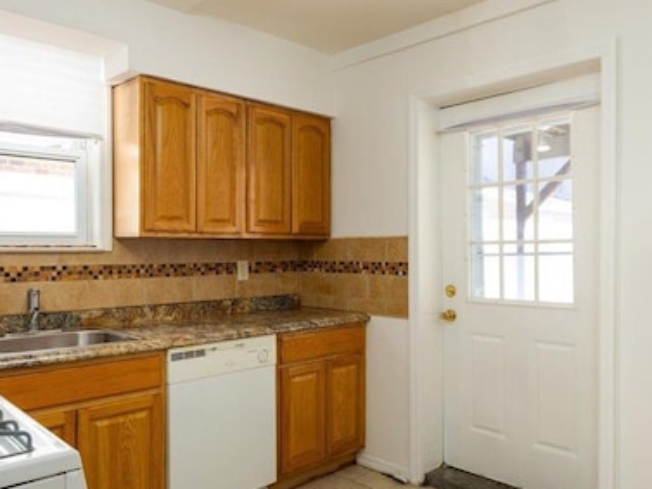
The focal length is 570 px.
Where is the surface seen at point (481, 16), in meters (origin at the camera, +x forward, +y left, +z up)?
(2.91, -0.77, 1.13)

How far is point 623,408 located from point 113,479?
83.5 inches

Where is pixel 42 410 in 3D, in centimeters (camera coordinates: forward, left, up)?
(206, 105, -61)

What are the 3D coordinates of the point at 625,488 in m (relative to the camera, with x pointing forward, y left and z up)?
(2.39, -1.24, -1.02)

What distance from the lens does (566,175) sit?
284 centimetres

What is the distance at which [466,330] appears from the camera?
10.5 feet

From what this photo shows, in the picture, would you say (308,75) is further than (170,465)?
Yes

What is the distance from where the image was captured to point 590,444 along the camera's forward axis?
2.72 meters

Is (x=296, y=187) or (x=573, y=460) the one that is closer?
(x=573, y=460)

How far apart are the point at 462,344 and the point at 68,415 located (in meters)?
2.05

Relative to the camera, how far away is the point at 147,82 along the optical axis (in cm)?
278

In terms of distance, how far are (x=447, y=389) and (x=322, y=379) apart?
733 millimetres

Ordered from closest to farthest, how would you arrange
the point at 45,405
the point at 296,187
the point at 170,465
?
1. the point at 45,405
2. the point at 170,465
3. the point at 296,187

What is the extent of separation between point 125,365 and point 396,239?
165 centimetres

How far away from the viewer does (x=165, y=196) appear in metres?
2.83

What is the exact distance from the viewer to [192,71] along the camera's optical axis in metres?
2.94

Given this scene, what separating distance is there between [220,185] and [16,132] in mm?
1004

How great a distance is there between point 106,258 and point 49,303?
14.2 inches

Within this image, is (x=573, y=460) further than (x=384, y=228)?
No

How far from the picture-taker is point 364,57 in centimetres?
347

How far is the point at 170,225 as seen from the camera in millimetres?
2847

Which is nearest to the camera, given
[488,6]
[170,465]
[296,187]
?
[170,465]

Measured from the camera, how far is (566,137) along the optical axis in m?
2.84
